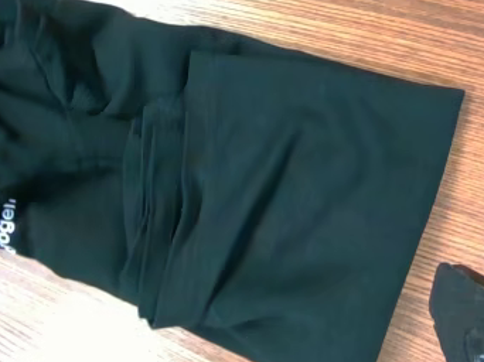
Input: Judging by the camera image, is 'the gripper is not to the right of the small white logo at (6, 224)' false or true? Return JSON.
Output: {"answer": "false"}
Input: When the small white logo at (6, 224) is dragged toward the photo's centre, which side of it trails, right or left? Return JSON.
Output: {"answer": "left"}
